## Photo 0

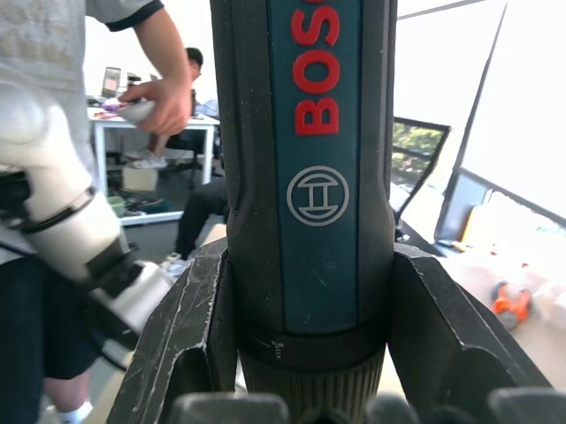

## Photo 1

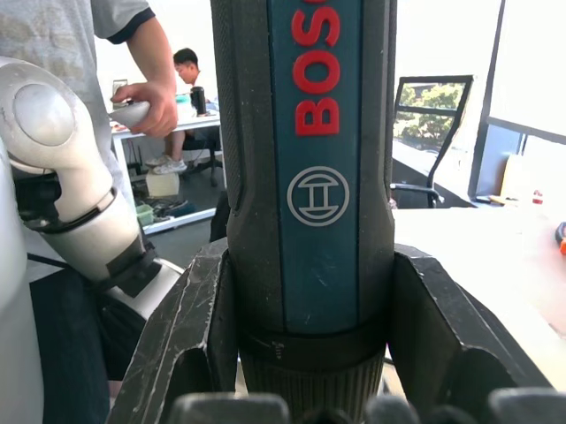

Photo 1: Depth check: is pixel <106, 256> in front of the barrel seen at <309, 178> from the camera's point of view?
No
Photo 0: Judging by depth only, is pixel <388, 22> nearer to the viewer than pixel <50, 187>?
Yes
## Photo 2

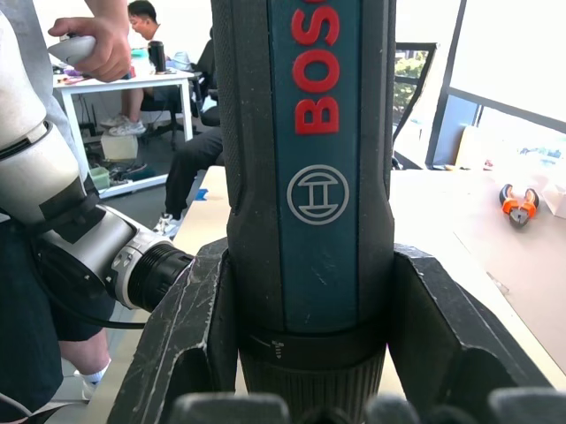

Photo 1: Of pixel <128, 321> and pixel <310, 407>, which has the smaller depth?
pixel <310, 407>
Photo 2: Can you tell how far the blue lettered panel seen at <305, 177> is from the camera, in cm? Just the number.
6.6
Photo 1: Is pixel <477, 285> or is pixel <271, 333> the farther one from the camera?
pixel <477, 285>
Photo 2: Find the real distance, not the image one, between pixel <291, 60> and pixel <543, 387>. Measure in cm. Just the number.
6.6
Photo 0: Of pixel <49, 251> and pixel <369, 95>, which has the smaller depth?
pixel <369, 95>
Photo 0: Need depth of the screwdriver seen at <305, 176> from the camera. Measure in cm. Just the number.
6.5
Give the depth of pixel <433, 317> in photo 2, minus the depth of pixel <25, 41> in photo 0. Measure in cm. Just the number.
-38.9
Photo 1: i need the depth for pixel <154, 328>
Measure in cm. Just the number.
6.1
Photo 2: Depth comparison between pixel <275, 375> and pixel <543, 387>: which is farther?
pixel <275, 375>
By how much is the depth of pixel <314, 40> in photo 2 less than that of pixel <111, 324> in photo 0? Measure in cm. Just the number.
20.9
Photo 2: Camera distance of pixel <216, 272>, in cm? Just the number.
7.0
